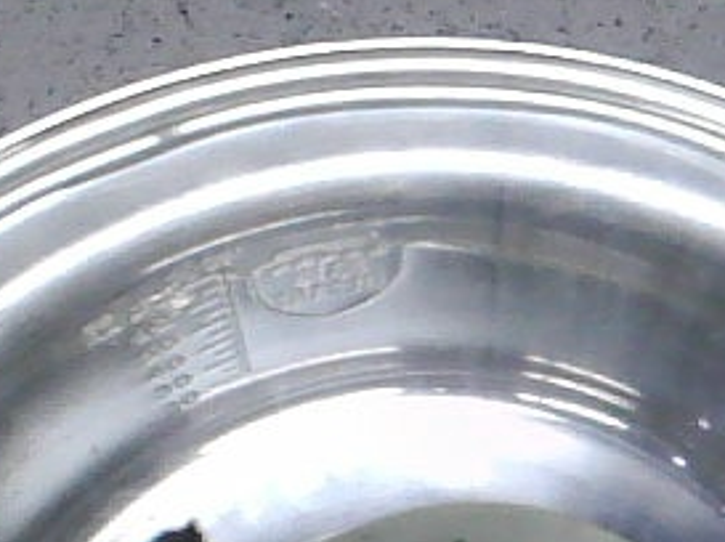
- Let me know the depth of pixel column 200, row 208. (in mm) Roughly is fine. Answer in a sentence.
- From the viewpoint of this photo, pixel column 200, row 208 is 219 mm away.
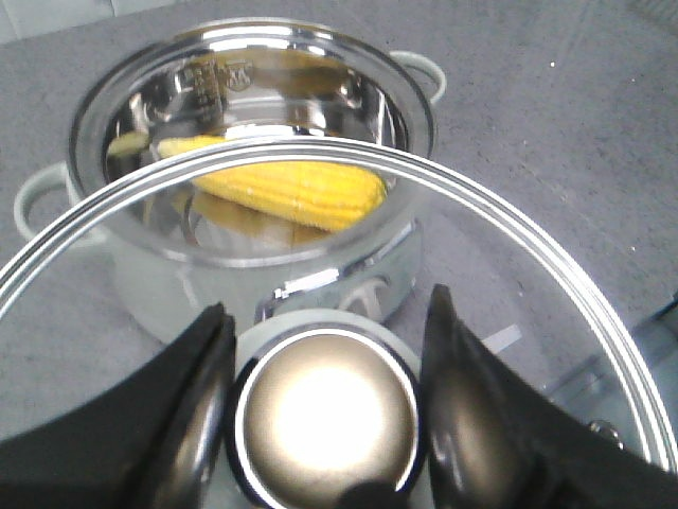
- Let me know the depth of pixel column 612, row 87. (in mm) Roughly is fine. Answer in a sentence.
- From the viewpoint of this photo, pixel column 612, row 87 is 605 mm away.
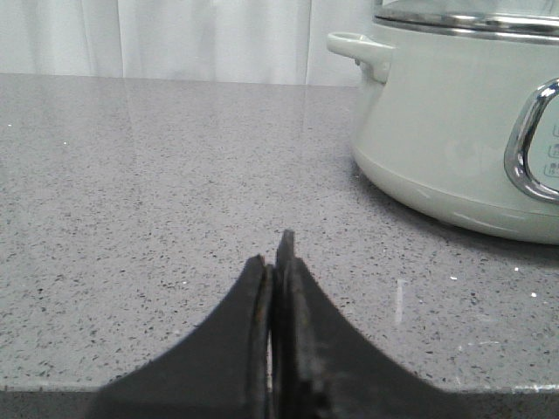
- Let me know the depth of pixel column 146, row 46. (in mm) Roughly is fine. Answer in a sentence.
- From the viewpoint of this photo, pixel column 146, row 46 is 740 mm away.
